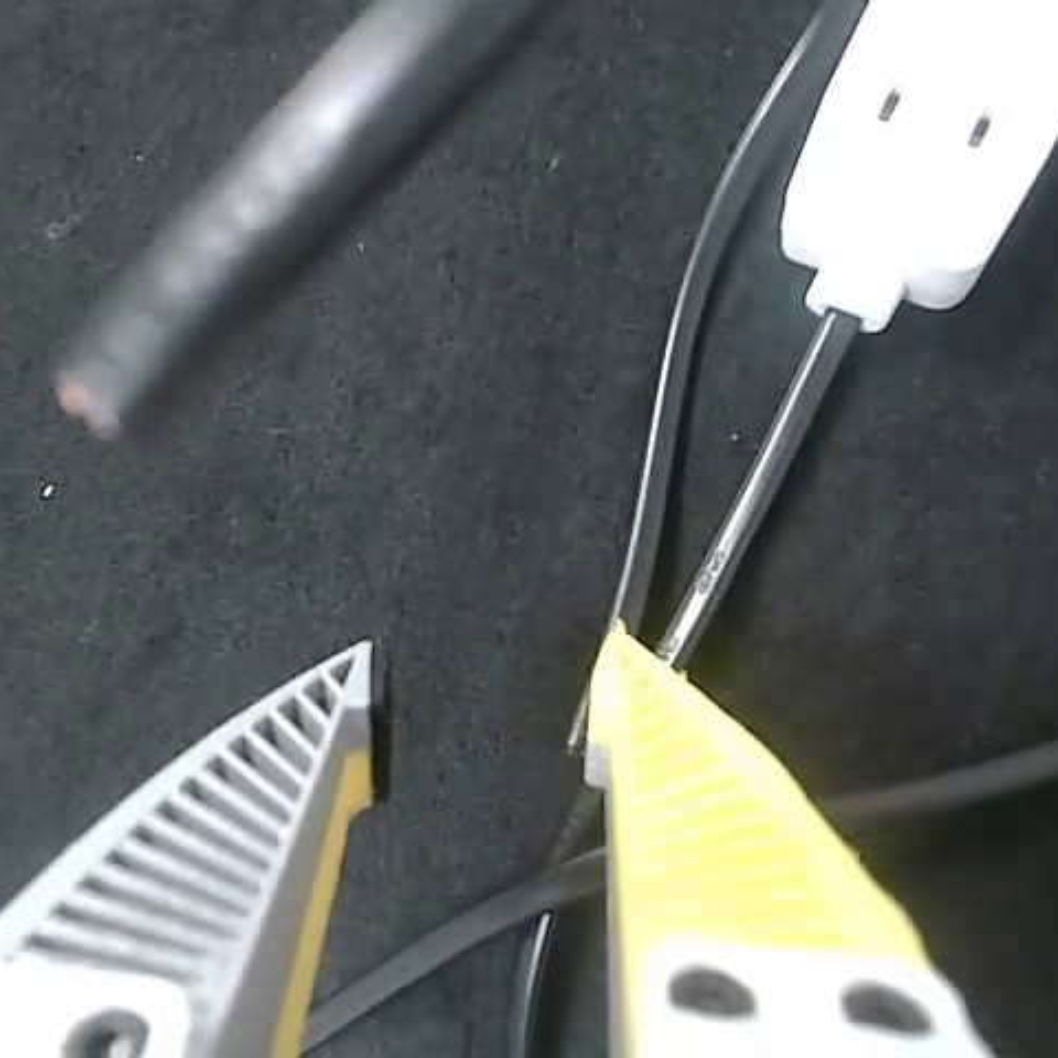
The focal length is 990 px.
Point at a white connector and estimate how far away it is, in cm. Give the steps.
Pixel: (951, 93)
Edge pixels: (827, 88), (1030, 186)
Size in the image = √((1030 − 827)² + (186 − 88)²) = 225 px
True size ≈ 2.9 cm
Distance = focal length × true size / size in the image = 990 × 2.9 / 225 = 12.8 cm
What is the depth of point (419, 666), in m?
0.15
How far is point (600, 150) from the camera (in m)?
0.16
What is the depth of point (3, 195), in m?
0.19
